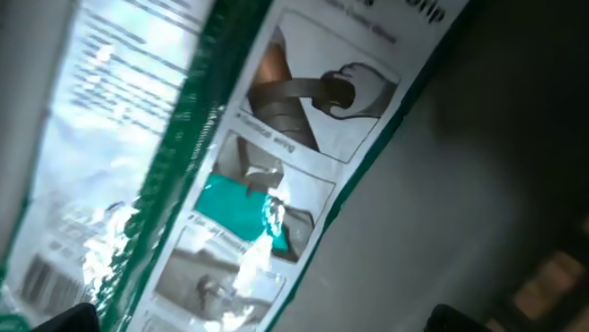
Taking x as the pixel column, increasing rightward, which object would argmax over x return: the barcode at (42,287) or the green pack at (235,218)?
the green pack
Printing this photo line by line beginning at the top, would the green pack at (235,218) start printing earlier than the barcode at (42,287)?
yes
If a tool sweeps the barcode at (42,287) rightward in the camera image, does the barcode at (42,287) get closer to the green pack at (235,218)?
yes
